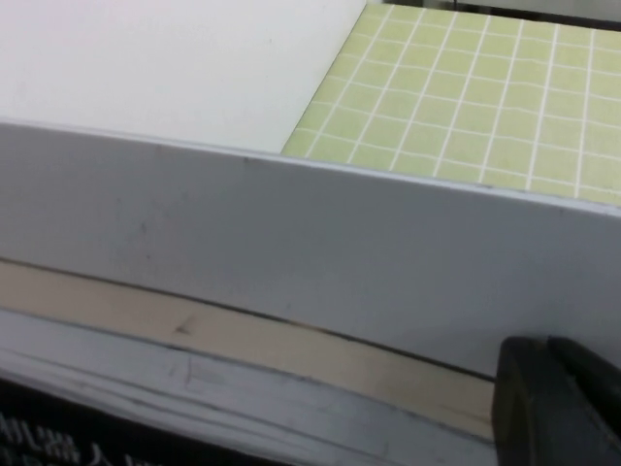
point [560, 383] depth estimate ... 96 millimetres
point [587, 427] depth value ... 84 millimetres
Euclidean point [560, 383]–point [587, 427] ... 13 millimetres
